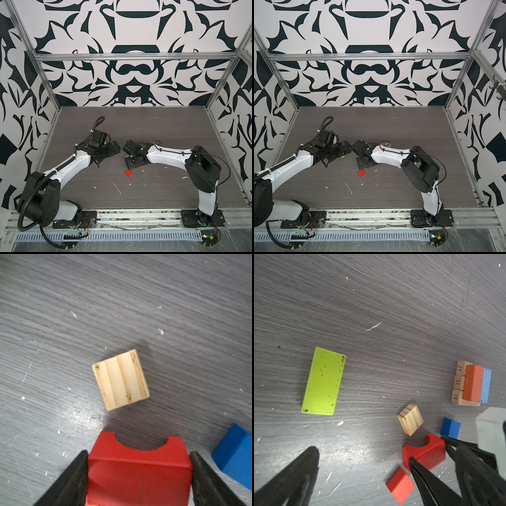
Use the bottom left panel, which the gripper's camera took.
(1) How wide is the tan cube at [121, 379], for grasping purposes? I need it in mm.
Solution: 29 millimetres
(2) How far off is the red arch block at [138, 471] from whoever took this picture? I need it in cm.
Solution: 8.0 centimetres
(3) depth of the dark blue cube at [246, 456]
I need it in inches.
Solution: 3.7 inches
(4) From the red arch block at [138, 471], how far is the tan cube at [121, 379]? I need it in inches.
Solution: 1.9 inches
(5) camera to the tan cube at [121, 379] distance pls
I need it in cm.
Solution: 9.3 centimetres
